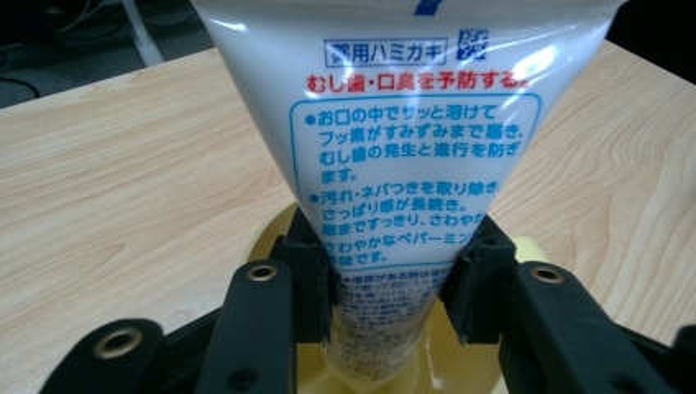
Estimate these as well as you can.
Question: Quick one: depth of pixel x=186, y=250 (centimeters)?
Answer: 22.0 cm

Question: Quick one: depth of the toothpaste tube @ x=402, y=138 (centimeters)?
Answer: 5.6 cm

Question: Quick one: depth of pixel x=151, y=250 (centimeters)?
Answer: 21.9 cm

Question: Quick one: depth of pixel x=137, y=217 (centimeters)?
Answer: 23.2 cm

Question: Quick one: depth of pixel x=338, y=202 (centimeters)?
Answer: 6.2 cm

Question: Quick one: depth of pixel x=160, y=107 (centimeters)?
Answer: 29.4 cm

